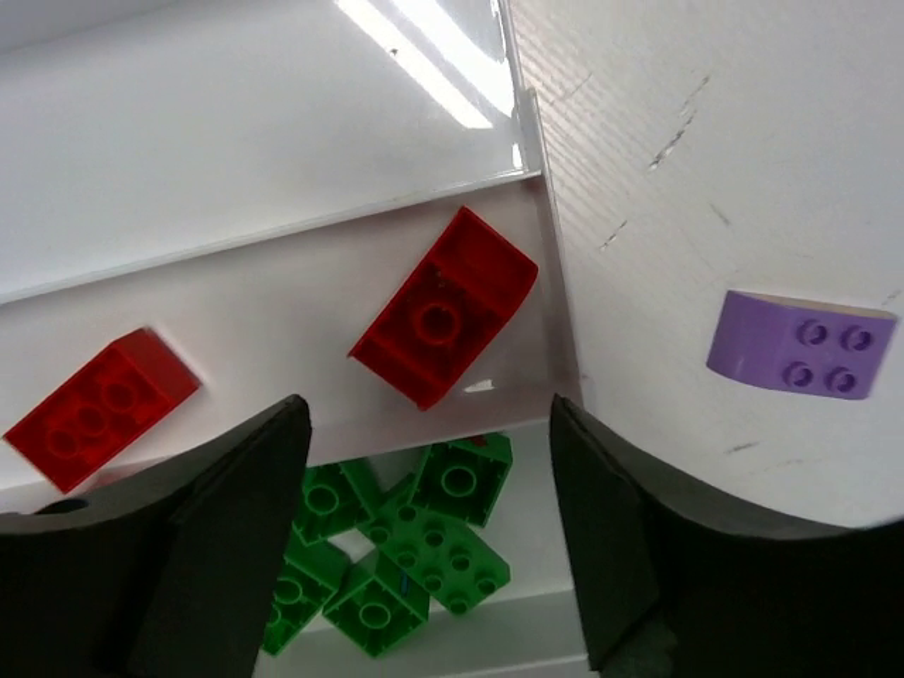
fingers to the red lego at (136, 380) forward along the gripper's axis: 3 cm.
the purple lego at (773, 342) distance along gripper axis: 5 cm.
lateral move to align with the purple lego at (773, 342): 12 cm right.
